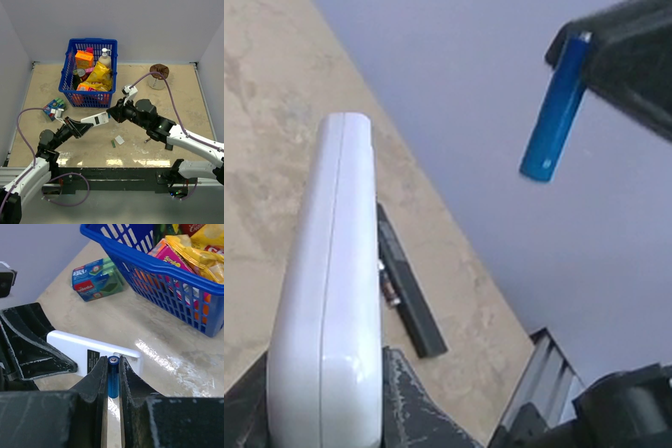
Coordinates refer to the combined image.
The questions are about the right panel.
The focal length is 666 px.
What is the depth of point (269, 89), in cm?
60.0
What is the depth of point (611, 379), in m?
0.517
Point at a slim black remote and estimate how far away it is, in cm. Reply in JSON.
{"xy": [407, 287], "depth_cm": 58.3}
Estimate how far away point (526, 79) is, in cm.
78.0
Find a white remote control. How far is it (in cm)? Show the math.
Pixel: (332, 300)
Edge pixels: (269, 356), (381, 356)
Apparent span = 381 - 269 = 112 px
Physical span: about 1.6 cm
Distance = focal length * physical span / apparent span = 666 * 1.6 / 112 = 9.5 cm
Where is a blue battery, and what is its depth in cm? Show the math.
Pixel: (555, 113)
Edge pixels: (533, 179), (587, 33)
Apparent span = sqrt((587 - 533)^2 + (179 - 33)^2) = 156 px
Physical span: about 4.2 cm
Distance = focal length * physical span / apparent span = 666 * 4.2 / 156 = 17.9 cm
